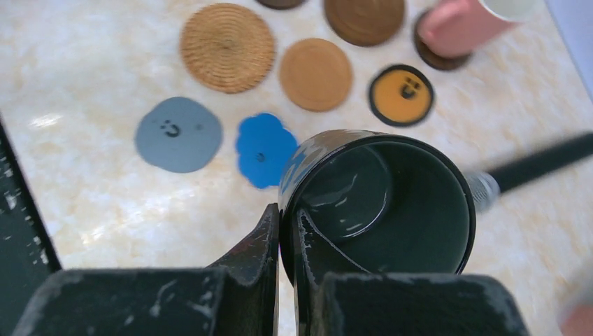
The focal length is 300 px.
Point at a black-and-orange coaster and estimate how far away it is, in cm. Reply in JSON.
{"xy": [400, 90], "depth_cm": 38.2}
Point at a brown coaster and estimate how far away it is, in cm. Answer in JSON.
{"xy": [227, 38], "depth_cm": 34.7}
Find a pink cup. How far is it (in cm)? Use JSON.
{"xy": [462, 24], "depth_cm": 31.8}
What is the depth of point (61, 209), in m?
0.30
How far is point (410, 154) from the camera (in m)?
0.15
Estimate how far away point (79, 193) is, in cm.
30.8
